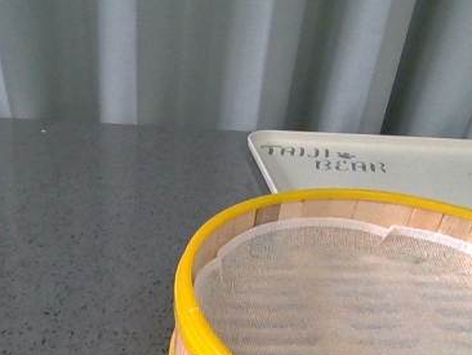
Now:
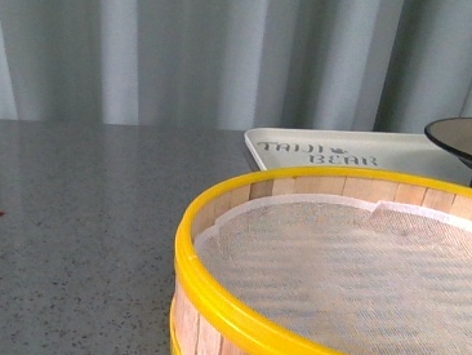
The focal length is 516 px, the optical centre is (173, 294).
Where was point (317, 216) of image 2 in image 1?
[326, 241]
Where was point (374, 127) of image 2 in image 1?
[383, 126]
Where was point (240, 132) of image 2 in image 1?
[243, 133]
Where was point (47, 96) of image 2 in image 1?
[41, 93]
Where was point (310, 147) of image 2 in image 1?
[315, 151]
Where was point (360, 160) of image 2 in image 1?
[368, 166]
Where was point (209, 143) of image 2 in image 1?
[210, 146]
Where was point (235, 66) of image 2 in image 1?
[238, 64]
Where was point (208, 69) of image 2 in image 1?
[210, 66]
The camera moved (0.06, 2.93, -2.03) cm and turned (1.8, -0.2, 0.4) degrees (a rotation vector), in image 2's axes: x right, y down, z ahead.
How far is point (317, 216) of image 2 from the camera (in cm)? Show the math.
Same point in image 1: (326, 241)
Lens distortion: small
Without the rotation = (326, 241) rotated by (-1.8, 0.2, -0.4) degrees = (327, 256)
Shift in y = 256 - 216 = 40 px
Pixels from centre = 256 - 294 = -38 px
Depth = (focal length · move down - pixels from centre · move ahead) / shift = (516 · 2.93 - (-38) · (-2.03)) / 40 = (1511.88 - 77.14) / 40 = 1434.74 / 40 = 35.9 cm
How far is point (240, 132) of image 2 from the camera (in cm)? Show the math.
Same point in image 1: (243, 133)
Lens distortion: small
Without the rotation = (243, 133) rotated by (-1.8, 0.2, -0.4) degrees = (243, 150)
Shift in y = 150 - 132 = 18 px
Pixels from centre = 150 - 294 = -144 px
Depth = (focal length · move down - pixels from centre · move ahead) / shift = (516 · 2.93 - (-144) · (-2.03)) / 18 = (1511.88 - 292.32) / 18 = 1219.56 / 18 = 67.8 cm
